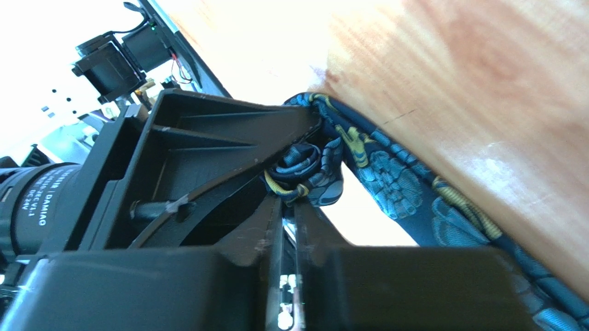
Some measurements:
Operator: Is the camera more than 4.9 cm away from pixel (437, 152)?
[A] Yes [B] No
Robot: A
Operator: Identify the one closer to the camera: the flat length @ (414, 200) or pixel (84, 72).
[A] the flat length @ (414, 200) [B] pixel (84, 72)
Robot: A
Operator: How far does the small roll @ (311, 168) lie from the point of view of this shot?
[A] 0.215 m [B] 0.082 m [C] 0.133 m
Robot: C
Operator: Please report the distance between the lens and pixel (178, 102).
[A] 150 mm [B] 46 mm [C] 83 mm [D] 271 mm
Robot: A
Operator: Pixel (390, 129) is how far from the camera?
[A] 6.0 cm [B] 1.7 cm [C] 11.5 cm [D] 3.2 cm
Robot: C
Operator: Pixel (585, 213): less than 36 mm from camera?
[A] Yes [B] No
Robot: B
